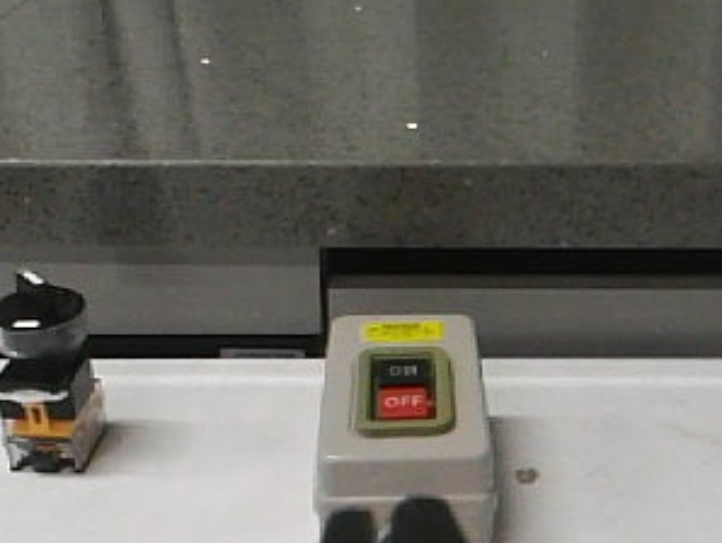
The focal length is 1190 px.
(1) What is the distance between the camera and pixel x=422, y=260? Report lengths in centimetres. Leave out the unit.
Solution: 52.4
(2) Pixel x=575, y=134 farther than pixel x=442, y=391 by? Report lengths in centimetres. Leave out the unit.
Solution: 11.3
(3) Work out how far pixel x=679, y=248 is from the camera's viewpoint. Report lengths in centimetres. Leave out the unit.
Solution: 51.2
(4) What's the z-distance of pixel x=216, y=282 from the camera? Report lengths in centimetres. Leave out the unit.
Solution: 53.2
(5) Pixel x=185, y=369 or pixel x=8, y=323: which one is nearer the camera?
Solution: pixel x=8, y=323
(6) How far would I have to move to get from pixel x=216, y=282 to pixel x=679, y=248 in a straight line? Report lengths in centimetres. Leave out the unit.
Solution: 20.3
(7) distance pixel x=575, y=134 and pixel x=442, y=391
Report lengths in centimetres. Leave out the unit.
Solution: 16.5
